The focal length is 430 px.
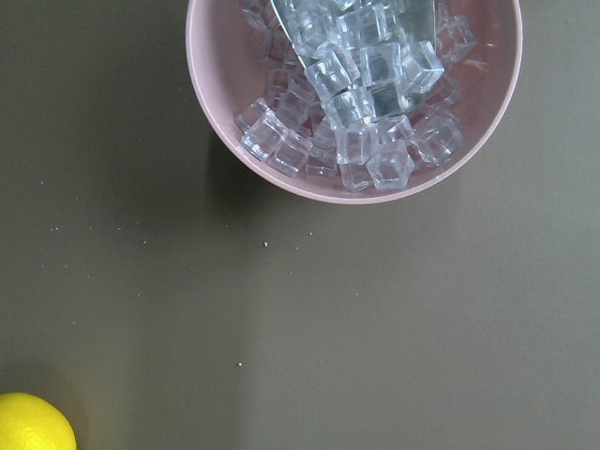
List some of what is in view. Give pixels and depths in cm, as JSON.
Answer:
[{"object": "pink ice bowl", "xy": [356, 94], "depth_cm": 26.8}]

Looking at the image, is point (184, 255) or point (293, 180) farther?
point (184, 255)

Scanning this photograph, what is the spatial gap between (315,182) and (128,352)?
0.209 m

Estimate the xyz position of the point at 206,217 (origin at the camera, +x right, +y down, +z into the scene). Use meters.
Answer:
(-0.077, -0.005, 0.353)

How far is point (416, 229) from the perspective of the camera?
1.148 feet

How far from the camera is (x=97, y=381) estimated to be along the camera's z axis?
0.354 meters

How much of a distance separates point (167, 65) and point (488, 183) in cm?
27.8

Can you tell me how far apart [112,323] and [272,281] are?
0.135m

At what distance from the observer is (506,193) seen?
34.9cm

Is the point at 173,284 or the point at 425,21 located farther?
the point at 173,284

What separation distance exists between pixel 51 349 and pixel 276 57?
295mm

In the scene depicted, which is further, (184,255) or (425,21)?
(184,255)

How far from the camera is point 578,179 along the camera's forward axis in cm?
34.8

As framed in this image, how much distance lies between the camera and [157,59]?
0.354m

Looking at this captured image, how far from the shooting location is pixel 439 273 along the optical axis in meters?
0.350

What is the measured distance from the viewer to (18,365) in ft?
1.161

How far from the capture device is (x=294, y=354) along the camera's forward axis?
352 millimetres

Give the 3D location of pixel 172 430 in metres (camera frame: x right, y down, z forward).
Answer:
(-0.105, 0.169, 0.353)
